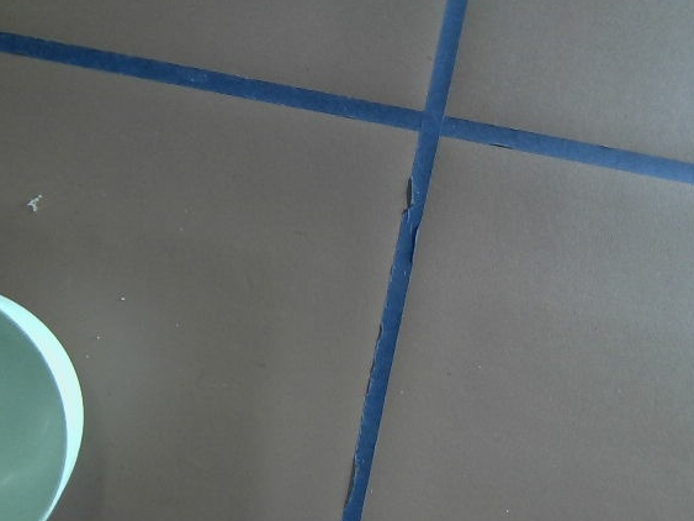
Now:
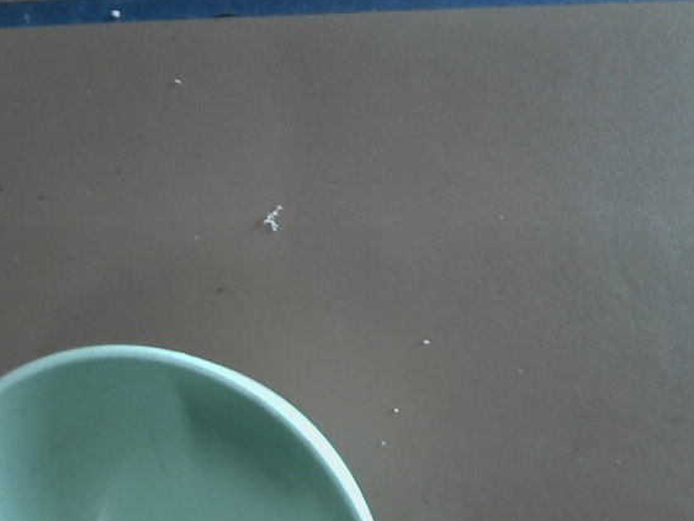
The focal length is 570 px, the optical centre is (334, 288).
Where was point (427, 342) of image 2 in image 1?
[123, 299]
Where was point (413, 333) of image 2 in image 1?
[116, 292]
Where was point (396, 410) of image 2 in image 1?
[98, 337]
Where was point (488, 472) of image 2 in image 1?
[149, 381]
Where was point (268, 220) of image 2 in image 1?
[31, 203]
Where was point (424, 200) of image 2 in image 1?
[135, 209]
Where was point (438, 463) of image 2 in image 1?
[119, 372]
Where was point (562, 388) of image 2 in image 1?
[200, 338]
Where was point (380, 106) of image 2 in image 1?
[115, 141]
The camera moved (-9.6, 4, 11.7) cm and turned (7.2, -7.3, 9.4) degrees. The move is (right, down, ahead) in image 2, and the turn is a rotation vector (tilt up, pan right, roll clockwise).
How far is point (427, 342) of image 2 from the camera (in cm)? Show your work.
Same point in image 1: (123, 299)
Lens distortion: small
Without the rotation = (123, 299) rotated by (-7.2, 7.3, -9.4) degrees = (210, 397)
Shift in x = 210 - 427 = -217 px
Pixels from centre = 210 - 334 = -124 px
Depth = (focal length × move right - pixels from centre × move ahead) / shift = (570 × (-9.6) - (-124) × 11.7) / (-217) = (-5472 - (-1450.8)) / (-217) = -4021.2 / (-217) = 18.5 cm
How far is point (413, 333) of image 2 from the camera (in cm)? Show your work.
Same point in image 1: (116, 292)
Lens distortion: small
Without the rotation = (116, 292) rotated by (-7.2, 7.3, -9.4) degrees = (203, 391)
Shift in x = 203 - 413 = -210 px
Pixels from centre = 203 - 334 = -131 px
Depth = (focal length × move right - pixels from centre × move ahead) / shift = (570 × (-9.6) - (-131) × 11.7) / (-210) = (-5472 - (-1532.7)) / (-210) = -3939.3 / (-210) = 18.8 cm
